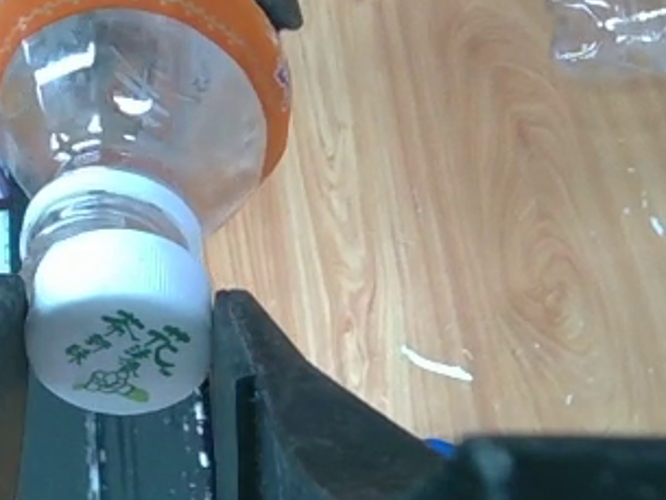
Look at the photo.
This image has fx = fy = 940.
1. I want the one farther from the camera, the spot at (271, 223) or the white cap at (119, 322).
the spot at (271, 223)
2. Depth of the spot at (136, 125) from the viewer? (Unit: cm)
15.6 cm
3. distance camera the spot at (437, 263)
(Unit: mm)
441 mm
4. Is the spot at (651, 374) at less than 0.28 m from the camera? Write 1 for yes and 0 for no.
0
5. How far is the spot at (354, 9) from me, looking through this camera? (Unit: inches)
19.8 in
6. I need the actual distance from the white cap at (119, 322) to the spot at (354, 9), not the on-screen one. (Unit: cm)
39.6 cm
